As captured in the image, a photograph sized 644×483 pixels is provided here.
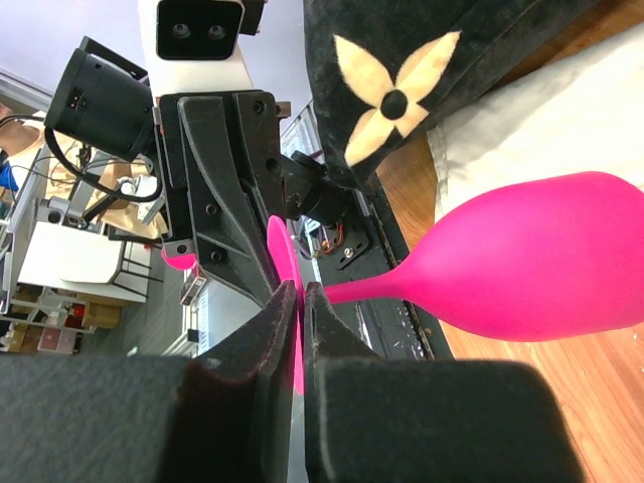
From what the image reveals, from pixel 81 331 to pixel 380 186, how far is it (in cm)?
546.9

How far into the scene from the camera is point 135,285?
156.35 inches

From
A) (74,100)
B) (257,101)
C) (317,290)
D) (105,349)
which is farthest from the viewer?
(105,349)

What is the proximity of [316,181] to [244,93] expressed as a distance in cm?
32.8

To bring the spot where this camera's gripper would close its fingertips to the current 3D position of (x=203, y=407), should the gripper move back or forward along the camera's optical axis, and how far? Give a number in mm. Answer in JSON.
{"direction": "back", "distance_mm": 112}

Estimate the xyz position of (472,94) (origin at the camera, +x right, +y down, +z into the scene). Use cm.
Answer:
(16.6, -15.7, 42.1)

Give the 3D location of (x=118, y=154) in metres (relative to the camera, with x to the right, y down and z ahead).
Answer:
(-0.135, -0.057, 0.262)

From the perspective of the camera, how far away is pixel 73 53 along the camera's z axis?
23.7cm

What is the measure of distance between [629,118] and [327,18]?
0.989 ft

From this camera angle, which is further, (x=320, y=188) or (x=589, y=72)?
(x=320, y=188)

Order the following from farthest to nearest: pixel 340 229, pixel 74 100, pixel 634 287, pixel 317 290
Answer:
pixel 340 229 > pixel 74 100 > pixel 634 287 > pixel 317 290

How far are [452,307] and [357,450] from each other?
153mm

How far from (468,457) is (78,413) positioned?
3.0 cm

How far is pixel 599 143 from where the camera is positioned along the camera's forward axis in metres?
0.344

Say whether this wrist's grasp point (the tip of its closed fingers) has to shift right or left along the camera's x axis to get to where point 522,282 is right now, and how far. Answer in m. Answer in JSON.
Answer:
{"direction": "right", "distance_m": 0.090}

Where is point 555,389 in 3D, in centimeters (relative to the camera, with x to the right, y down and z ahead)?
(19.7, 12.5, 32.2)

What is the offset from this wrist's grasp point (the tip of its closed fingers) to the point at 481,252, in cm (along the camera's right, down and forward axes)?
(7.6, -1.4, 1.7)

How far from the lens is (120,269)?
3.649m

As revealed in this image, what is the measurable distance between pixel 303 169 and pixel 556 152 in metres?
0.286

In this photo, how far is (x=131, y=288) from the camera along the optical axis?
3920 millimetres

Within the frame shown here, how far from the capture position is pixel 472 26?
349mm

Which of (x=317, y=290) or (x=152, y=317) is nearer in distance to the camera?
(x=317, y=290)

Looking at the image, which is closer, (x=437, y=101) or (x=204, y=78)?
(x=204, y=78)

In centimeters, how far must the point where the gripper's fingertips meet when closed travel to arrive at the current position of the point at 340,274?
42.1

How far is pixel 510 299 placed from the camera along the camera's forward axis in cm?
16.0

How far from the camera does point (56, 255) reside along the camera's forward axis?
11.177 ft

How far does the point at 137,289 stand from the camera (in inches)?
156.26
